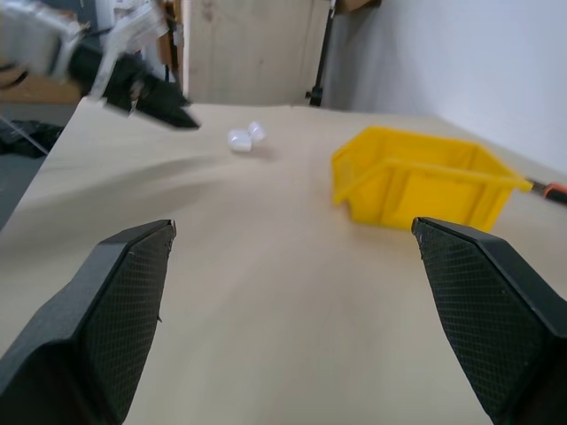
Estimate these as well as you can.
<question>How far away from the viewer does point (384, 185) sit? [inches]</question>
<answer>13.8 inches.</answer>
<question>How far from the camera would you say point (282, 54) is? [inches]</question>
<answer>39.9 inches.</answer>
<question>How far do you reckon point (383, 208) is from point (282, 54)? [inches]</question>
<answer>31.4 inches.</answer>
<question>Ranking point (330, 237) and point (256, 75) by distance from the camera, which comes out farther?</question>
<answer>Point (256, 75).</answer>
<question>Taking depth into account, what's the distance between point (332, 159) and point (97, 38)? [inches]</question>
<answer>11.6 inches.</answer>
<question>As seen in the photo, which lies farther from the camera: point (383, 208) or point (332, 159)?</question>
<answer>Point (332, 159).</answer>
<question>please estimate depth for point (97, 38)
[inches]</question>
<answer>13.7 inches.</answer>
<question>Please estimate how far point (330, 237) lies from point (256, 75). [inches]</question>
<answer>32.0 inches.</answer>
